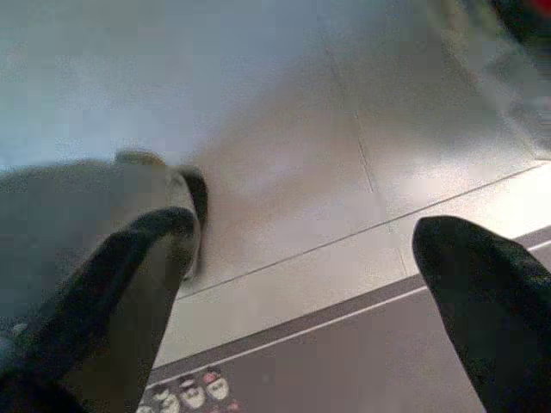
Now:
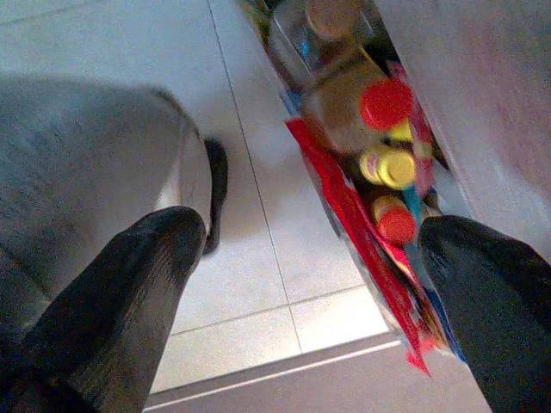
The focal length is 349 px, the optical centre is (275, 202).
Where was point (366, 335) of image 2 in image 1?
hidden
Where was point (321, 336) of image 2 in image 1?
hidden
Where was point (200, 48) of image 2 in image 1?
out of view
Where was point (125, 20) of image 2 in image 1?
out of view
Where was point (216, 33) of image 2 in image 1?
out of view
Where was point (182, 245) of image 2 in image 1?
on the gripper
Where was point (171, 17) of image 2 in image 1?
out of view
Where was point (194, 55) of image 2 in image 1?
out of view
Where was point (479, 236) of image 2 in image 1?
on the gripper
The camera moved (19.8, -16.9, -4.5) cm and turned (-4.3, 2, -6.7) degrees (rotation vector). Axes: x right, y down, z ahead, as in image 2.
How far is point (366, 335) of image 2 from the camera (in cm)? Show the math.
Match in image 1: hidden, so can't triangulate
Depth by eye: about 73.7 cm
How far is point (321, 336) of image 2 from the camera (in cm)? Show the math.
Match in image 1: hidden, so can't triangulate
Depth by eye: about 73.5 cm
